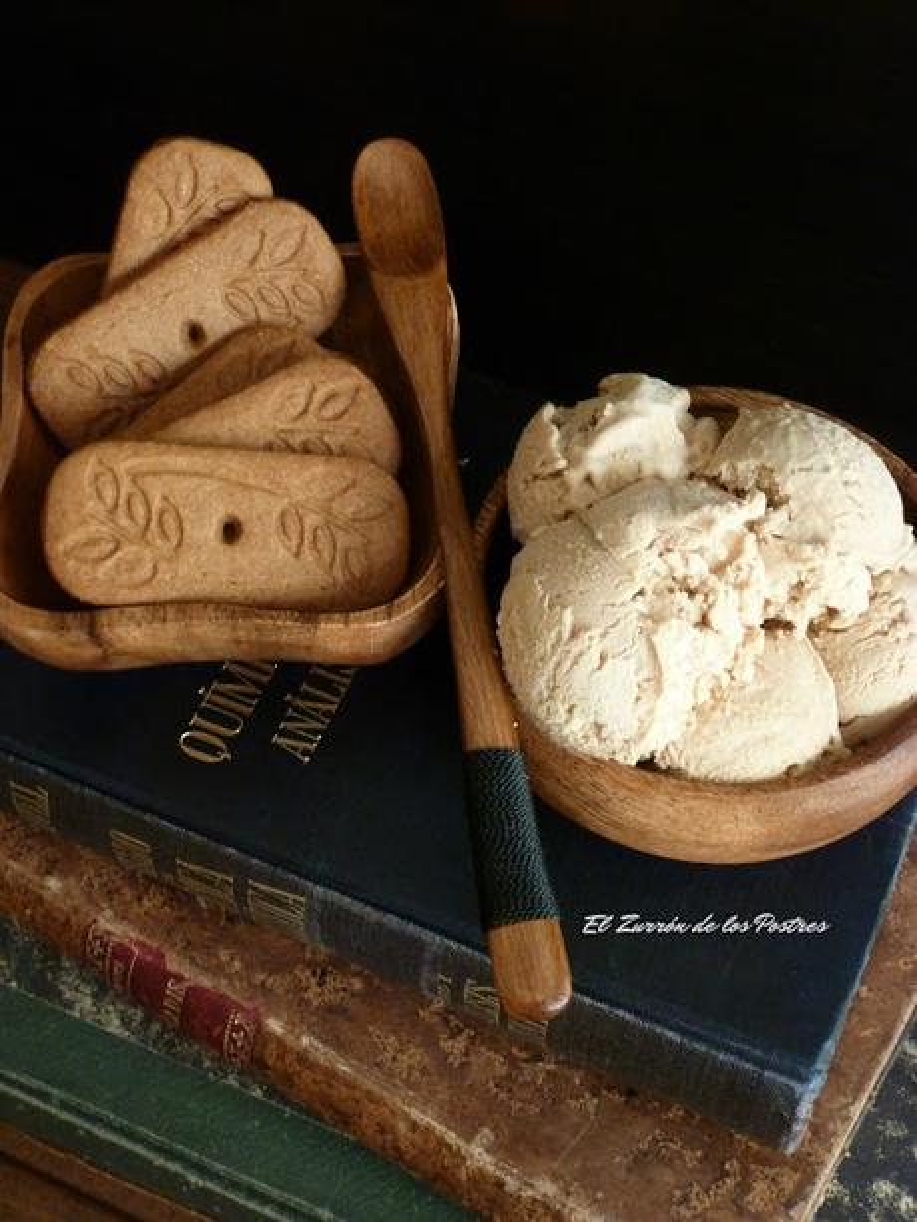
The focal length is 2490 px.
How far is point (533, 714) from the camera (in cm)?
50.2
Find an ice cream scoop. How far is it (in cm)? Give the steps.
Location: (632, 614)
Edge pixels: (539, 724), (756, 495)
Size in pixels = √((756 − 539)² + (724 − 495)²) = 315 px
Physical size ≈ 6.3 cm
Depth = focal length × physical size ÷ size in pixels = 2490 × 6.3 ÷ 315 = 49.8 cm
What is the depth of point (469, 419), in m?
0.627
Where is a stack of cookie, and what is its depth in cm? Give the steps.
Location: (216, 409)
Edge pixels: (176, 142), (252, 605)
Size in pixels = √((252 − 176)² + (605 − 142)²) = 469 px
Physical size ≈ 10.2 cm
Depth = focal length × physical size ÷ size in pixels = 2490 × 10.2 ÷ 469 = 54.2 cm
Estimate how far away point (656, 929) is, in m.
0.527
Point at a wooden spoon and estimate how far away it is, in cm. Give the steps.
Location: (473, 636)
Edge pixels: (383, 140), (539, 1019)
Size in pixels = √((539 − 383)² + (1019 − 140)²) = 893 px
Physical size ≈ 18.5 cm
Depth = focal length × physical size ÷ size in pixels = 2490 × 18.5 ÷ 893 = 51.6 cm
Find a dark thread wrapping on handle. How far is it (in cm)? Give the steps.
Location: (507, 840)
Edge pixels: (489, 748), (519, 921)
Size in pixels = √((519 − 489)² + (921 − 748)²) = 176 px
Physical size ≈ 3.5 cm
Depth = focal length × physical size ÷ size in pixels = 2490 × 3.5 ÷ 176 = 49.5 cm
